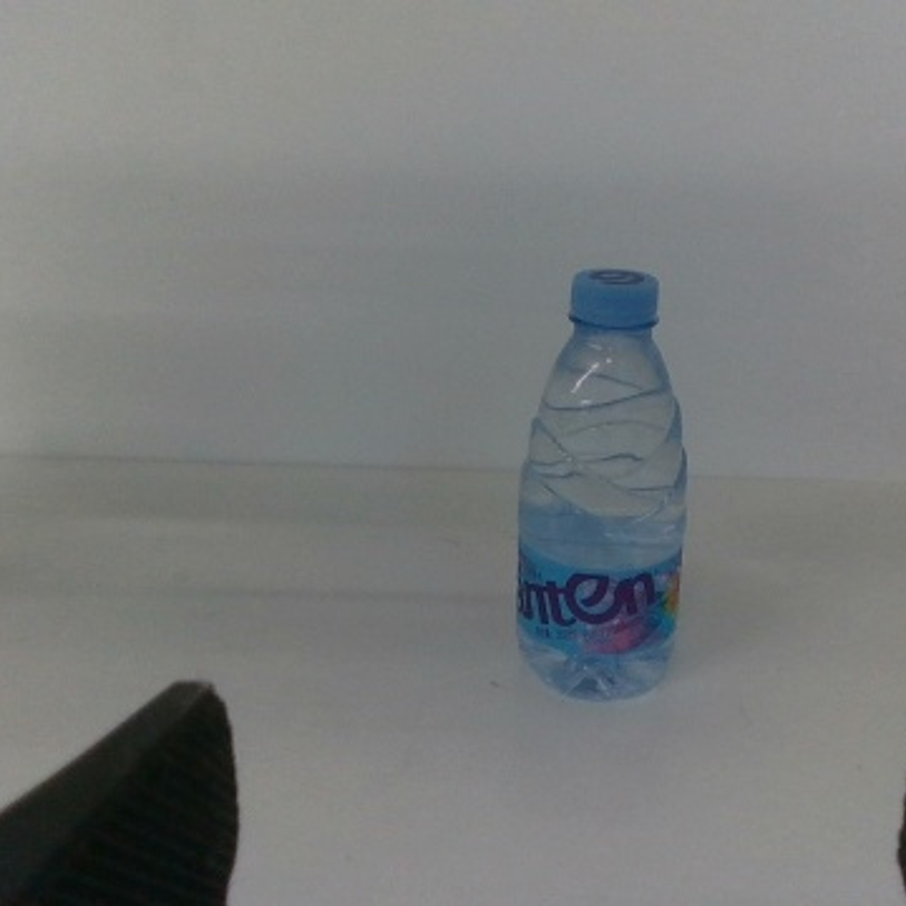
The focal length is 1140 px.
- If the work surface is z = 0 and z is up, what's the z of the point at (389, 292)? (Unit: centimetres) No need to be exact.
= 11
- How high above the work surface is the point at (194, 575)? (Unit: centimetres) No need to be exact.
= 0
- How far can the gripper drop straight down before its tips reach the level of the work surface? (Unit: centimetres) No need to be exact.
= 19
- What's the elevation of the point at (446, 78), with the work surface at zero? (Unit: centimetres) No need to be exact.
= 22
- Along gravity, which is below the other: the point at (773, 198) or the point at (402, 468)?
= point at (402, 468)
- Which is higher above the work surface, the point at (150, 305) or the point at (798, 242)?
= point at (798, 242)
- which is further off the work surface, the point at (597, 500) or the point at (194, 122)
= point at (194, 122)
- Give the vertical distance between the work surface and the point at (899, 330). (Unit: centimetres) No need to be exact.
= 9
